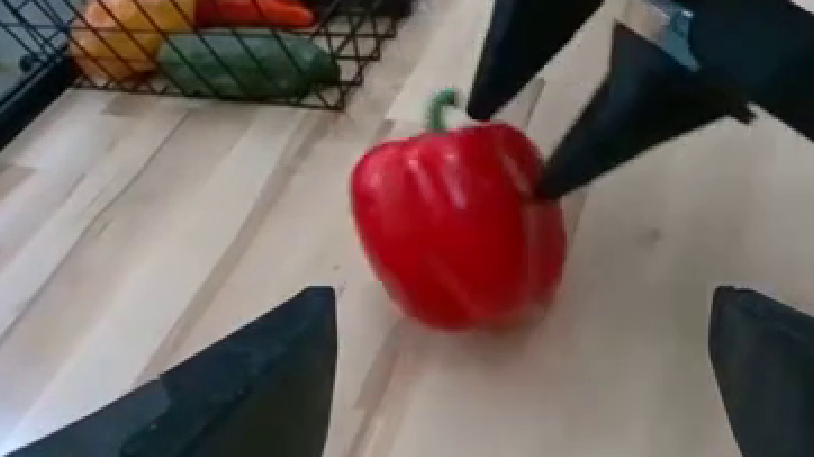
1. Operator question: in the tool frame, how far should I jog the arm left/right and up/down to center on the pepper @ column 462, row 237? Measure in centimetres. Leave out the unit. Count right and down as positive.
(-1.0, 5.3)
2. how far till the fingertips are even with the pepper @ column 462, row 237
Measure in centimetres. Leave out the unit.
15.1
